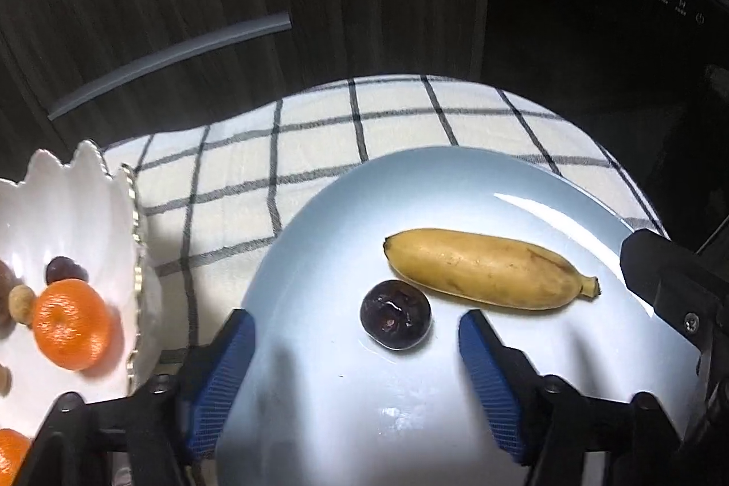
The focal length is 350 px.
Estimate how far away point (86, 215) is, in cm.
18.4
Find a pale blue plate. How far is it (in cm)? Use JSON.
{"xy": [561, 201], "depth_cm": 16.8}
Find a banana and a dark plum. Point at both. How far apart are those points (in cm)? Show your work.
Banana: pixel (487, 270), depth ≈ 14.0 cm
Dark plum: pixel (395, 314), depth ≈ 13.6 cm
Offset across the image ≈ 4.2 cm
Depth offset = 14.0 - 13.6 = 0.4 cm
Straight-line distance = √(offset across the image² + depth offset²) = √(4.2² + 0.4²) = 4.2 cm
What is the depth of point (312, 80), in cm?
70.5
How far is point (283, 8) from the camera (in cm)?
56.7
